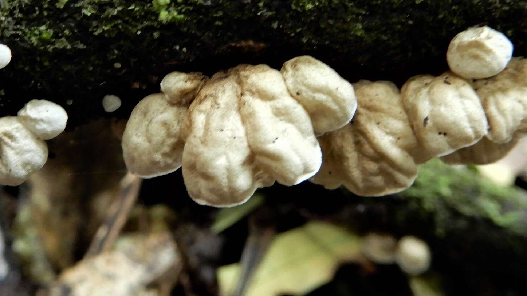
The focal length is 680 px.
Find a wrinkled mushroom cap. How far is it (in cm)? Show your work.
Position in the image: (218, 147)
Edges: (213, 76), (224, 206)
Span in the image = sqrt((224 - 213)^2 + (206 - 76)^2) = 130 px
True span: about 1.2 cm
Distance = focal length * true span / span in the image = 680 * 1.2 / 130 = 6.3 cm
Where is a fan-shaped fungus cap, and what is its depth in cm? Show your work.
Position in the image: (246, 136)
Edges: (191, 196), (288, 93)
Span in the image = sqrt((288 - 191)^2 + (196 - 93)^2) = 141 px
True span: about 1.3 cm
Distance = focal length * true span / span in the image = 680 * 1.3 / 141 = 6.3 cm
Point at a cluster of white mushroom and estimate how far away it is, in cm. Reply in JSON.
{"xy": [337, 122], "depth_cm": 6.3}
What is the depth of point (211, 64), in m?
0.07
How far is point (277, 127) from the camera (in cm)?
6.0
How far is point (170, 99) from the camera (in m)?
0.07
